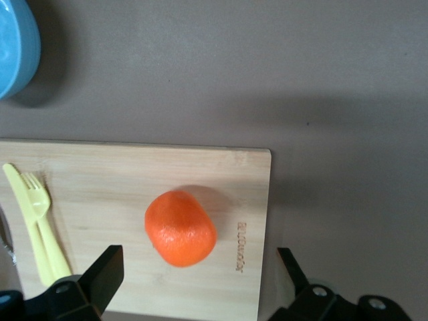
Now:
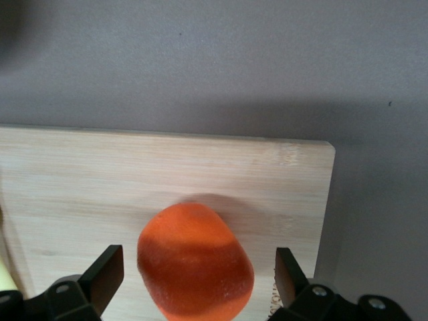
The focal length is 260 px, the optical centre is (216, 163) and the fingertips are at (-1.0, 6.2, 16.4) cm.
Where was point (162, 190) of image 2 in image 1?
[160, 183]
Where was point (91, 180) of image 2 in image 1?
[112, 177]
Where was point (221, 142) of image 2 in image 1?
[197, 150]
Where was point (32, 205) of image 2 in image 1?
[72, 195]
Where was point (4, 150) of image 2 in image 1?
[54, 158]
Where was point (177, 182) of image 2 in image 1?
[170, 178]
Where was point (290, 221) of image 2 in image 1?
[245, 202]
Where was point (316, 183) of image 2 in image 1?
[260, 177]
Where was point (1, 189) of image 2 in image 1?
[52, 184]
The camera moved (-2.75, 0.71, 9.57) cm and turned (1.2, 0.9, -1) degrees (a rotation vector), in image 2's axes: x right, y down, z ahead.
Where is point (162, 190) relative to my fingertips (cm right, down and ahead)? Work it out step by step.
In image 1: (160, 183)
Lens distortion: small
Without the rotation = (160, 183) rotated by (-1.2, -0.9, 1) degrees = (155, 188)
Shift in x = 155 - 162 = -7 px, too small to triangulate
Depth by eye ≈ 19.6 cm
Right of the camera = (x - centre x) · depth / focal length = (162 - 216) · 19.6 / 260 = -4.1 cm
Down from the camera = (y - centre y) · depth / focal length = (190 - 163) · 19.6 / 260 = 2.0 cm
From the fingertips = (right, down, depth) - fingertips = (-4.1, 2.0, 19.6) - (-1.0, 6.2, 16.4) = (-3.1, -4.2, 3.2) cm
Between the fingers? no
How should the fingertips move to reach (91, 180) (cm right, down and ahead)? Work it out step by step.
In image 1: (112, 177)
Lens distortion: small
Without the rotation = (112, 177) rotated by (-1.2, -0.9, 1) degrees = (107, 181)
Shift in x = 107 - 91 = 16 px
Pixels from centre = 107 - 216 = -109 px
Depth = (focal length · move right - pixels from centre · move ahead) / shift = (260 · (-2.75) - (-109) · 9.57) / 16 = (-715 - (-1043.13)) / 16 = 328.13 / 16 = 20.5 cm
Right of the camera = (x - centre x) · depth / focal length = (91 - 216) · 20.5 / 260 = -9.9 cm
Down from the camera = (y - centre y) · depth / focal length = (180 - 163) · 20.5 / 260 = 1.3 cm
From the fingertips = (right, down, depth) - fingertips = (-9.9, 1.3, 20.5) - (-1.0, 6.2, 16.4) = (-8.9, -4.9, 4.1) cm
Between the fingers? no
